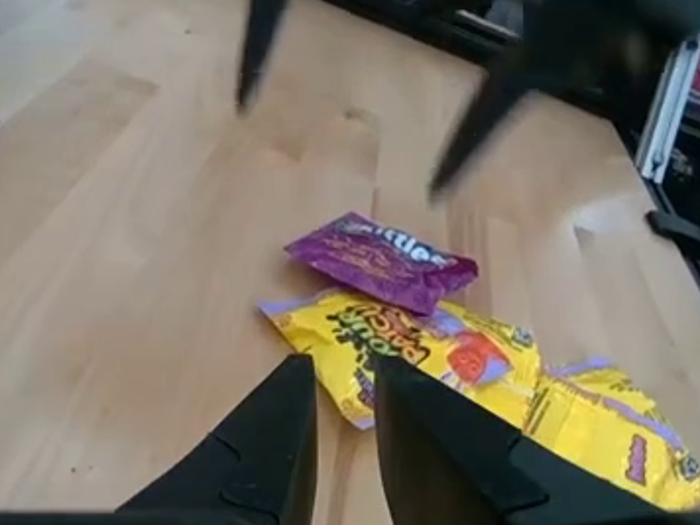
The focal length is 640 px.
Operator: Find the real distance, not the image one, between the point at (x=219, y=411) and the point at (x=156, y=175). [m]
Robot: about 0.138 meters
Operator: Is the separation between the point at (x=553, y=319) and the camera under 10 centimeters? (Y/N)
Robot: N
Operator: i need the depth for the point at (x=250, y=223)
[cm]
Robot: about 30.7 centimeters
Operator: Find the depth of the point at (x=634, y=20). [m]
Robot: about 0.205 meters
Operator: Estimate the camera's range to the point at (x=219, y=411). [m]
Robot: about 0.218 meters
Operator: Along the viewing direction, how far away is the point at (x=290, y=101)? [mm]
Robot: about 422 millimeters
